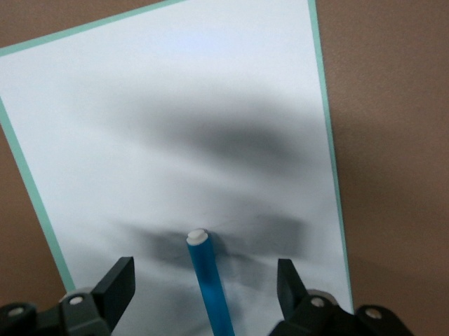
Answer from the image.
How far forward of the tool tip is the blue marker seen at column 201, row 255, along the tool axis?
~20 mm
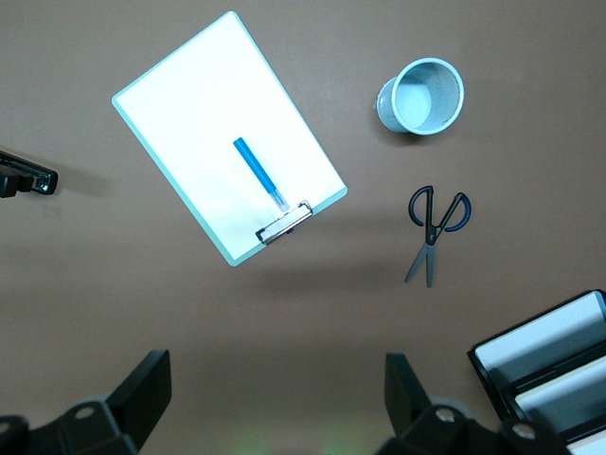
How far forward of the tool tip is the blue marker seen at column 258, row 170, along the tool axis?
~394 mm
